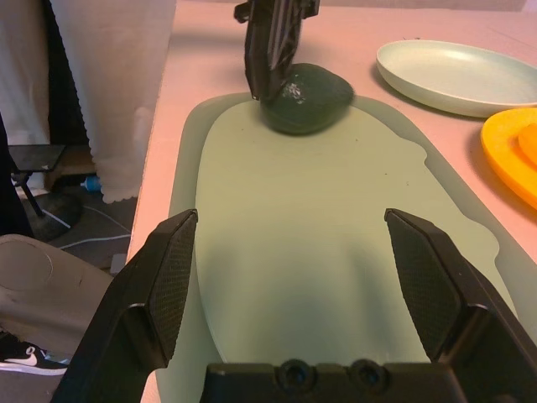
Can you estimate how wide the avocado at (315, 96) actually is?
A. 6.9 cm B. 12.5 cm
A. 6.9 cm
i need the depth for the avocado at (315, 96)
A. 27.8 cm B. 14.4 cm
A. 27.8 cm
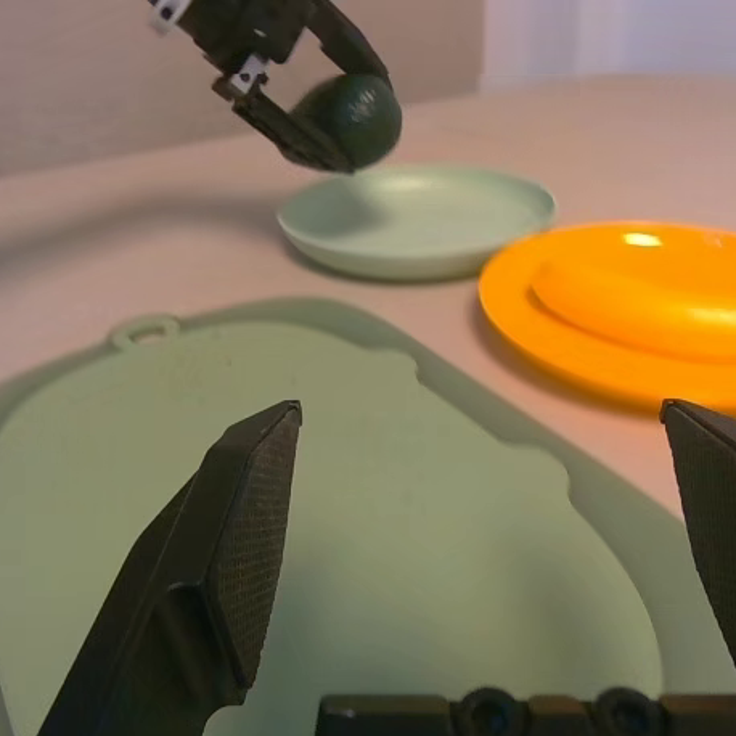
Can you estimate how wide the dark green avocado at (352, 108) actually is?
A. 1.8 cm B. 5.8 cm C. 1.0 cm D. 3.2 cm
B. 5.8 cm
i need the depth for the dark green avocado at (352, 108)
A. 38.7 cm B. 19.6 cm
A. 38.7 cm
